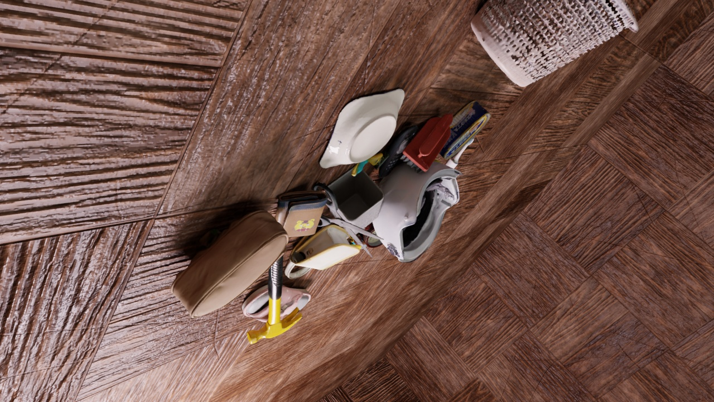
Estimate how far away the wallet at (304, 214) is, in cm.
94.9
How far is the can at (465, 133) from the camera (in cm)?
119.3
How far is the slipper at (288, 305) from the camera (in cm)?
125.3
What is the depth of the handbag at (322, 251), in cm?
116.4
